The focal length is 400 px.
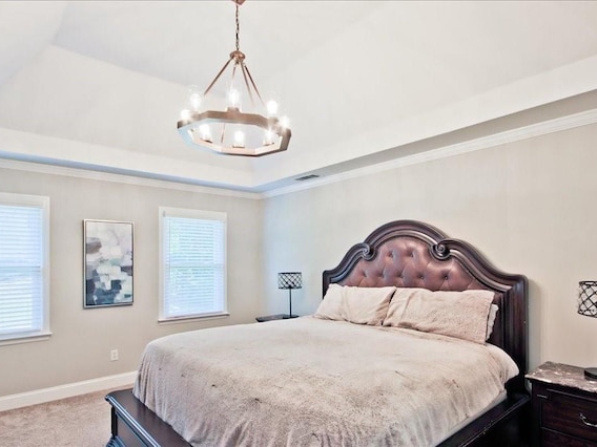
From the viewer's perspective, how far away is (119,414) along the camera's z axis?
2806 millimetres

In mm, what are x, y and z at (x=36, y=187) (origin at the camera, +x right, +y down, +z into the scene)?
(-2734, -379, 4235)

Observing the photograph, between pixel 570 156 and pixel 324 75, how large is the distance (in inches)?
82.4

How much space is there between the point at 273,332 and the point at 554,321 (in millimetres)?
2107

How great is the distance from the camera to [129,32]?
314 centimetres

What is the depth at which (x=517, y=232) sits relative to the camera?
124 inches

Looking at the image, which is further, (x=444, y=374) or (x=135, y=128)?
(x=135, y=128)

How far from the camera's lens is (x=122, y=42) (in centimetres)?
327

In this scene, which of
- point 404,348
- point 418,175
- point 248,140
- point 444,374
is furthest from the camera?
point 248,140

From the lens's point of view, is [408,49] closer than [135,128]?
Yes

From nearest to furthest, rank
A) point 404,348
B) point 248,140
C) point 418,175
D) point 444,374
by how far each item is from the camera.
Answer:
point 444,374, point 404,348, point 418,175, point 248,140

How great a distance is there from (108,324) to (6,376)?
993 millimetres

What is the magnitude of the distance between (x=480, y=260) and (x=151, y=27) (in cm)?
321

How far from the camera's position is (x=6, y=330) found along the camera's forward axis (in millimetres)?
3981

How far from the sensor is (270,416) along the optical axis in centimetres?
174

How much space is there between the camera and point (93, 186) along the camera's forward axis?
4.60 m

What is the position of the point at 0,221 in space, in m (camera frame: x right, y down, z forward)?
(-2.94, -0.02, 4.02)

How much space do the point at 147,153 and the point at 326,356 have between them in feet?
11.1

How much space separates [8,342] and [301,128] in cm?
363

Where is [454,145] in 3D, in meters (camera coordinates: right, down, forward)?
(1.42, -0.71, 3.58)

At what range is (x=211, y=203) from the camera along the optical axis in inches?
218

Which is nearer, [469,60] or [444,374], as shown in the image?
[444,374]

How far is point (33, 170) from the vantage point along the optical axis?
422cm
